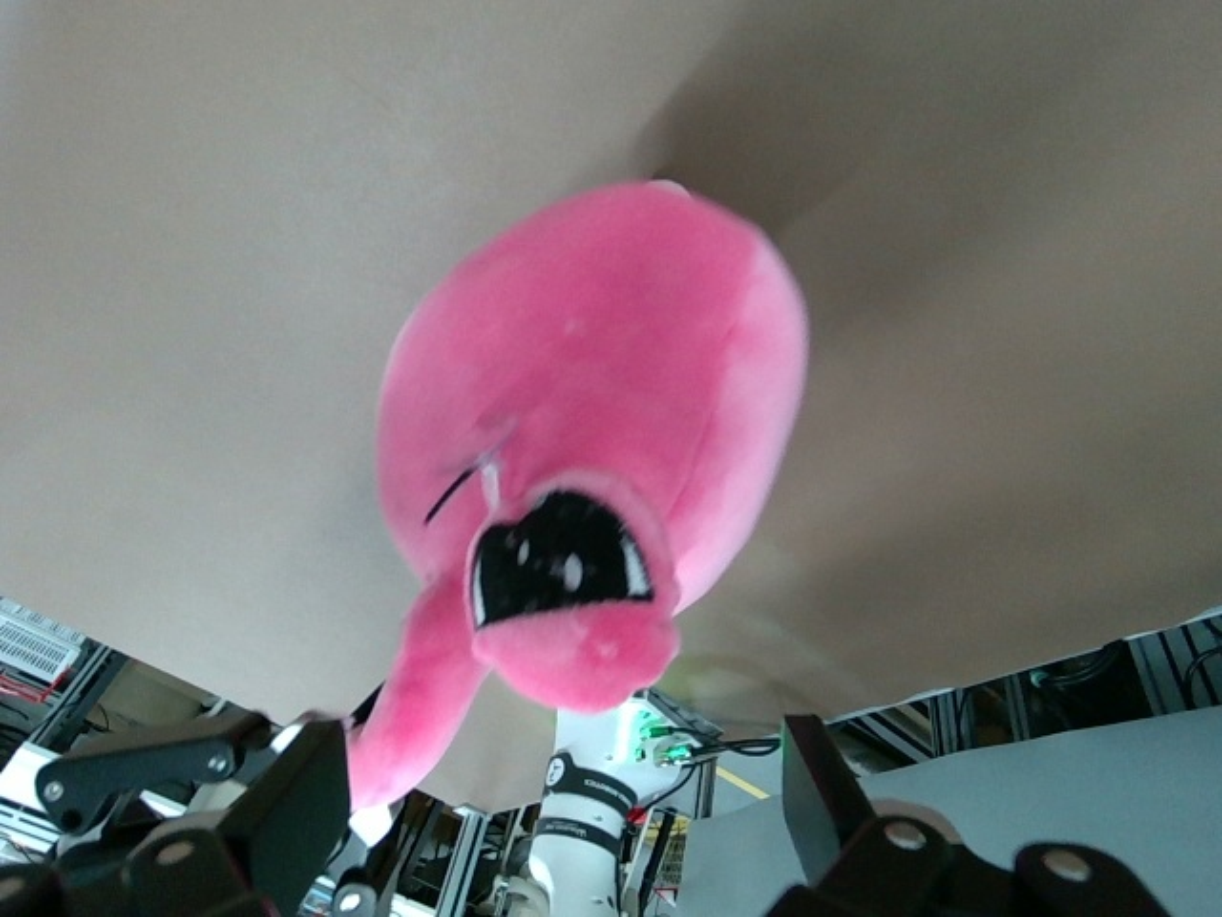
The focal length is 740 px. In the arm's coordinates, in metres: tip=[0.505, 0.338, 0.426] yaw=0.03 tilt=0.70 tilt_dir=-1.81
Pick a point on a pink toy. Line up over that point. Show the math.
Pink toy: pixel (592, 392)
Spot straight below the gripper: (589, 647)
Offset right in the image ≈ -0.020 m
Offset up in the image ≈ 0.005 m
Image right, in the arm's axes = (cos(yaw), sin(yaw)) = (cos(0.03), sin(0.03)) = (1.000, 0.030)
Image up, in the arm's axes = (-sin(yaw), cos(yaw)) = (-0.030, 1.000)
Move = offset right × image right + offset up × image up = -0.020 × (1.000, 0.030) + 0.005 × (-0.030, 1.000) = (-0.020, 0.004) m
New position = tip + move = (0.505, 0.338) + (-0.020, 0.004) = (0.485, 0.342) m
Length of the move = √((-0.020)² + 0.004²) = 0.02040 m
Lined up to begin with (within 0.02 m)? 0.02040 ≥ 0.02, so no
